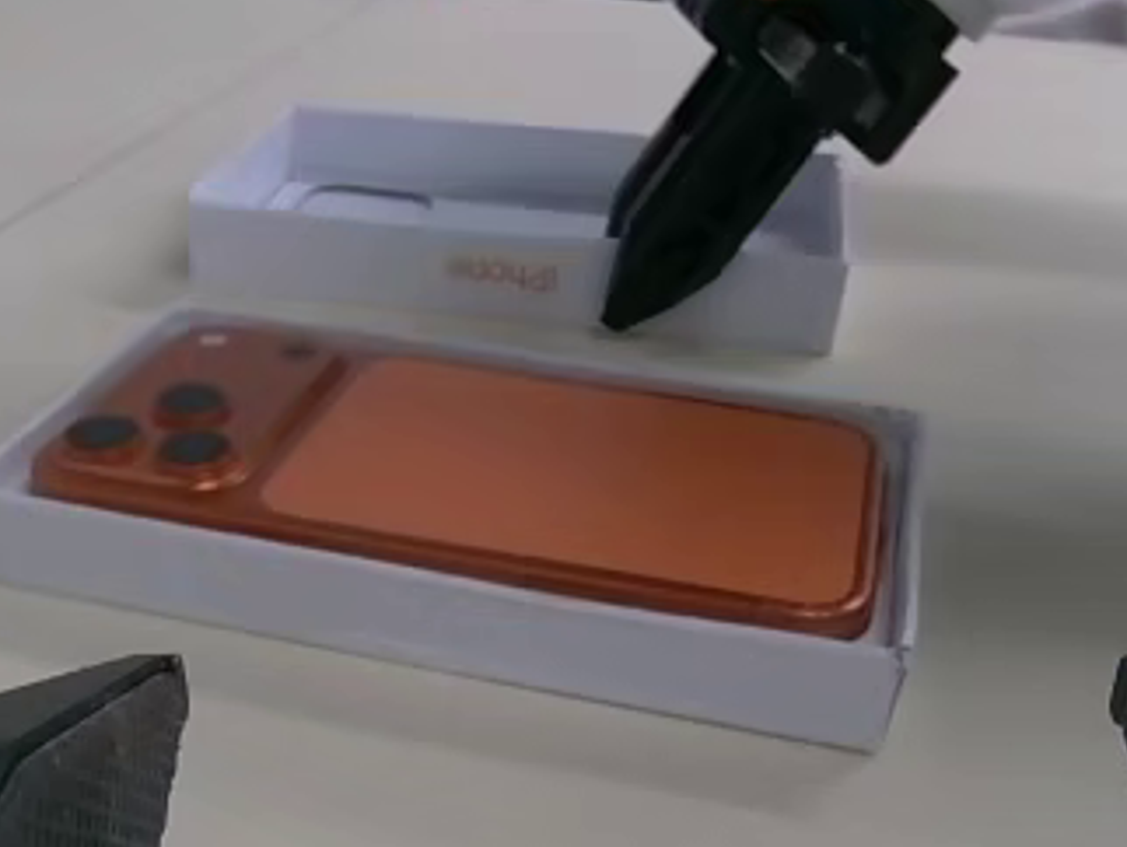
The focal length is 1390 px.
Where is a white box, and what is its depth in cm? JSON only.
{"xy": [481, 187], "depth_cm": 44.0}
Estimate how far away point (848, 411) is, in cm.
28.7
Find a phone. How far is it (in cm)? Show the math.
Location: (449, 484)
Endpoints: (93, 407), (884, 537)
Size in pixels = sqrt((884 - 93)^2 + (537 - 407)^2) = 802 px
True size ≈ 15.2 cm
Distance = focal length * true size / size in pixels = 1390 * 15.2 / 802 = 26.3 cm
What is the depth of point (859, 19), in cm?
30.8
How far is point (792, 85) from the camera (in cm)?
31.2
